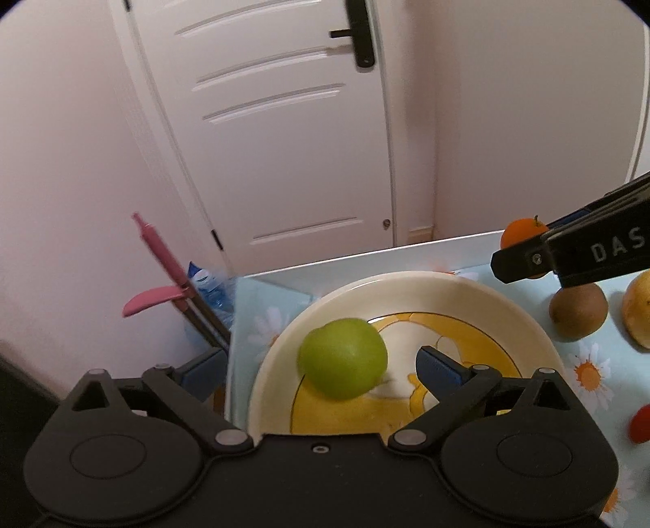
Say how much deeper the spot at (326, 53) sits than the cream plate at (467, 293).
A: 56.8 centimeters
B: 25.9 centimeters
A
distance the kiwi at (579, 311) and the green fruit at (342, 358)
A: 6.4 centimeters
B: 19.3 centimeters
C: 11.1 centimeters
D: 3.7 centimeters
B
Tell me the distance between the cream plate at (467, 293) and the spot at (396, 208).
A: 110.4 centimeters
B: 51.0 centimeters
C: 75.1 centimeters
A
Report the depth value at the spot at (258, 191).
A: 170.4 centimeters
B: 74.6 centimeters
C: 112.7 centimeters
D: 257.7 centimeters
C
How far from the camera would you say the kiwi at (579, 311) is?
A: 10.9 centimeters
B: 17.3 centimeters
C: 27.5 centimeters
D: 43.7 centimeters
B
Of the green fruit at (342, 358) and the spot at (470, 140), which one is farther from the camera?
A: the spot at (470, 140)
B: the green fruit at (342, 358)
A
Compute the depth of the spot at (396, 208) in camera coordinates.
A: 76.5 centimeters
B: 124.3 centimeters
B
